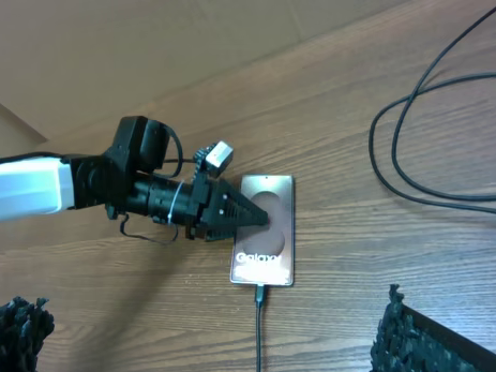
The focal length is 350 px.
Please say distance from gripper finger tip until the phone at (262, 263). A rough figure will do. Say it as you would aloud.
Fifteen inches.
